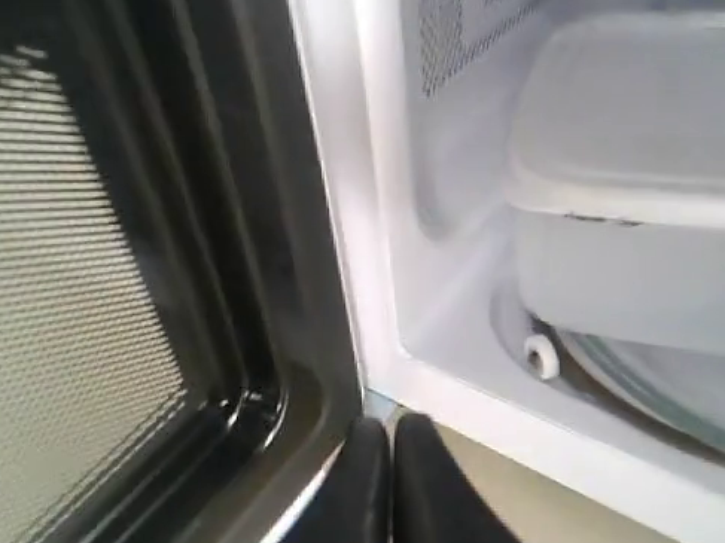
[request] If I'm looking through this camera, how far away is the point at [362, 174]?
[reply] 22 cm
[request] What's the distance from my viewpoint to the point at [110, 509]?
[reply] 22 cm
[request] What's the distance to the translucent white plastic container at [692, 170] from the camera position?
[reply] 23 cm
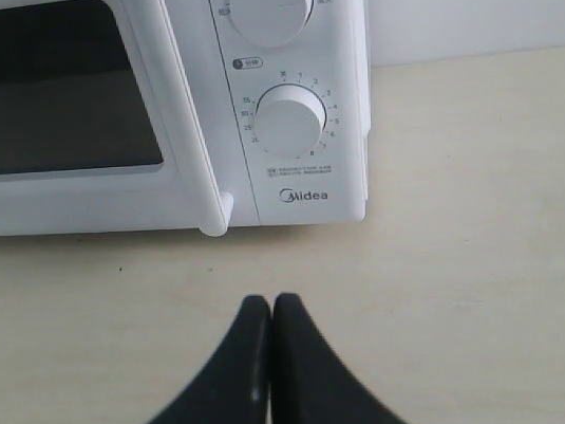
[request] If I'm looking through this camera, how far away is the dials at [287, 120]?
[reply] 32 cm
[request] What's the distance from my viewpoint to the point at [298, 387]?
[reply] 8 cm
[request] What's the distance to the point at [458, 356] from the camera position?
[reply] 30 cm
